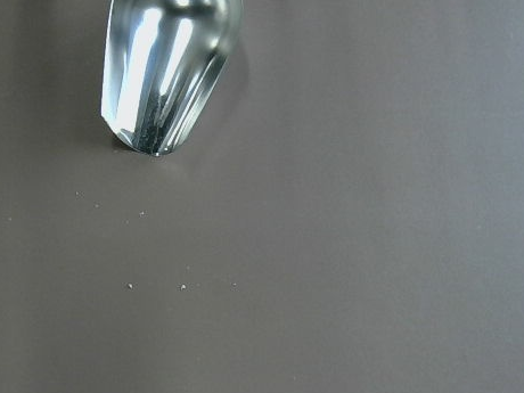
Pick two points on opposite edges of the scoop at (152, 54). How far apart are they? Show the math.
Real span ≈ 8.9 cm
Opposite edges: (104, 47), (225, 65)
Span in pixels = √((225 − 104)² + (65 − 47)²) = 122 px
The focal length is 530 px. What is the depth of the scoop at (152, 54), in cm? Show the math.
Depth = focal length × real span / span in pixels = 530 × 8.9 / 122 = 38.7 cm
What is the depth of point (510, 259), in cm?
38.3
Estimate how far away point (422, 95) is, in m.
0.40
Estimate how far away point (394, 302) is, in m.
0.38
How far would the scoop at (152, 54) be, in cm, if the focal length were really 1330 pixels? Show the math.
Depth = focal length × real span / span in pixels = 1330 × 8.9 / 122 = 97.0 cm
